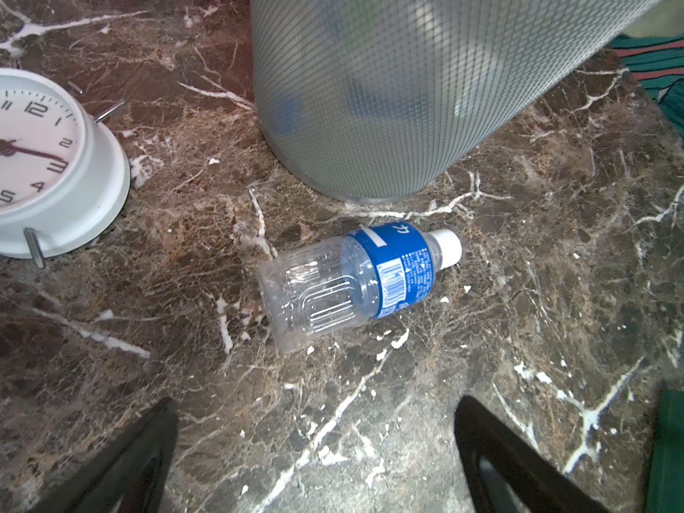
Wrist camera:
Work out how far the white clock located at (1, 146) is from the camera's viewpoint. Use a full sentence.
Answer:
The depth of the white clock located at (1, 146) is 6.2 inches.
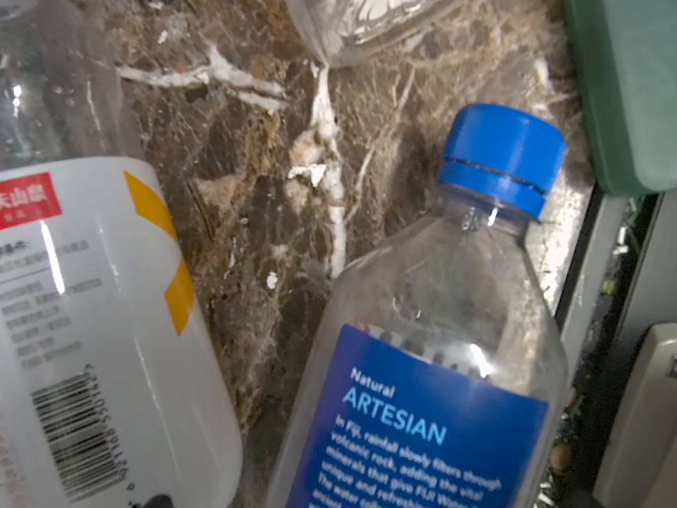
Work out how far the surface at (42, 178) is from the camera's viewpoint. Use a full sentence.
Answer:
The depth of the surface at (42, 178) is 4.7 inches.
